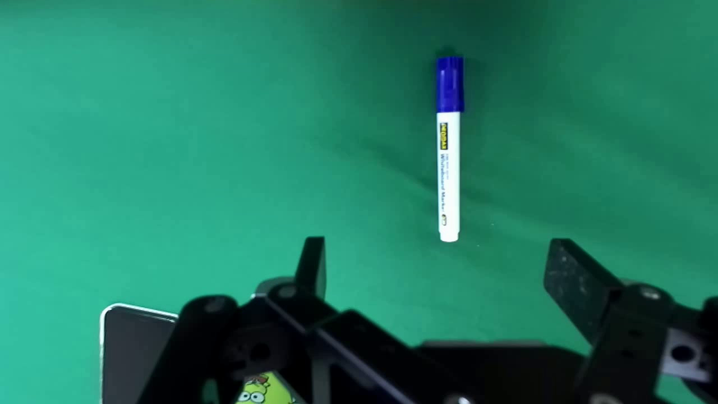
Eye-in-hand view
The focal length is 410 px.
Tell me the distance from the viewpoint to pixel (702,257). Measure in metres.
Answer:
0.314 metres.
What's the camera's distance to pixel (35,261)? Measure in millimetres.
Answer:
352 millimetres.
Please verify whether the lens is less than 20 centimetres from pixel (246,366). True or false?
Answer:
True.
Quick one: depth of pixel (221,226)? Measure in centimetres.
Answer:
33.3 centimetres.
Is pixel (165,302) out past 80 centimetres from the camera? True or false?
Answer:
False.
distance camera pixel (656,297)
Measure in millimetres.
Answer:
113 millimetres.
